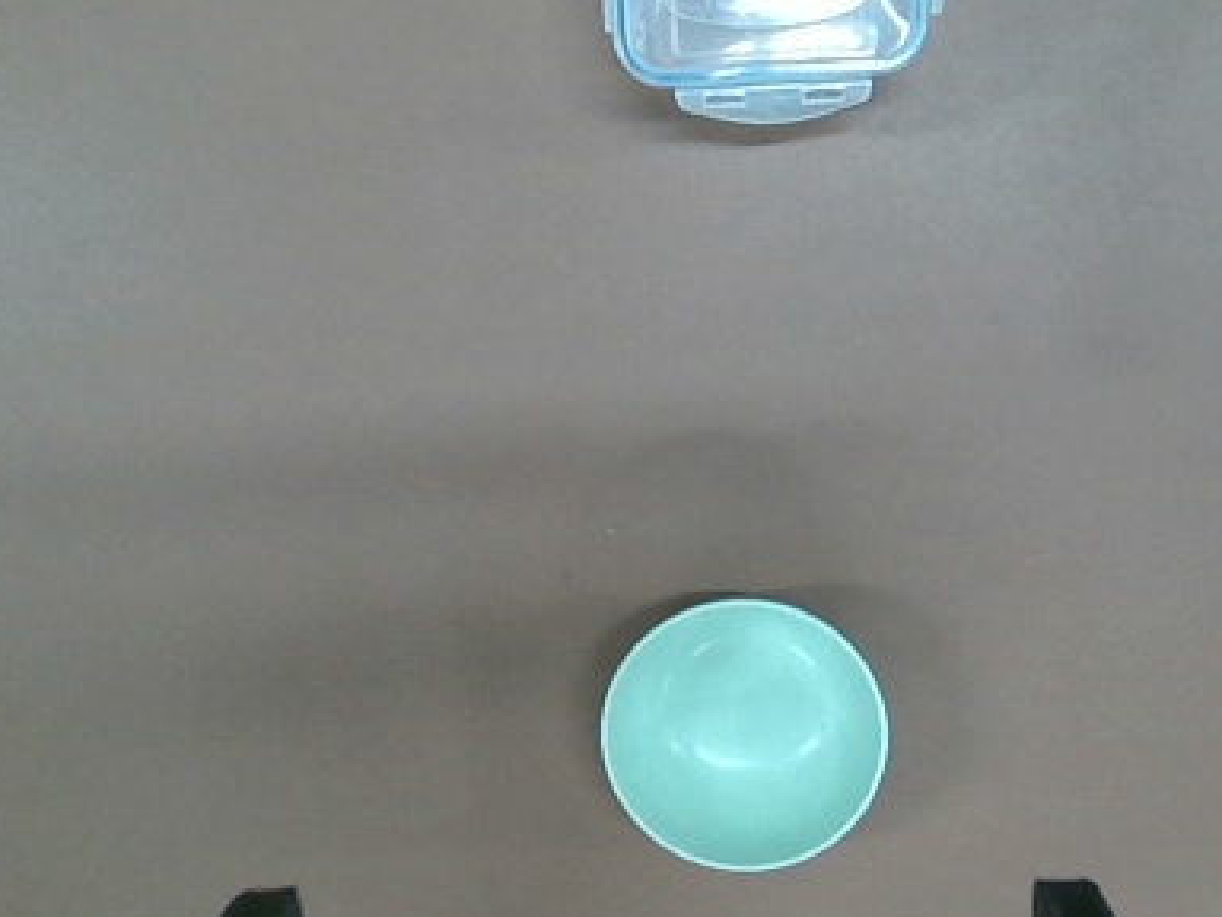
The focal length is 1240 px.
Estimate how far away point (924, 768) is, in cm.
63.0
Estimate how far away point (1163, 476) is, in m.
0.60
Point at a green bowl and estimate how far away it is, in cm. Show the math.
Location: (739, 708)
Opposite edges: (603, 735), (886, 735)
Apparent span = 886 - 603 = 283 px
True span ≈ 13.6 cm
Distance from the camera = focal length * true span / apparent span = 1240 * 13.6 / 283 = 59.6 cm
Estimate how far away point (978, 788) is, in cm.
62.9
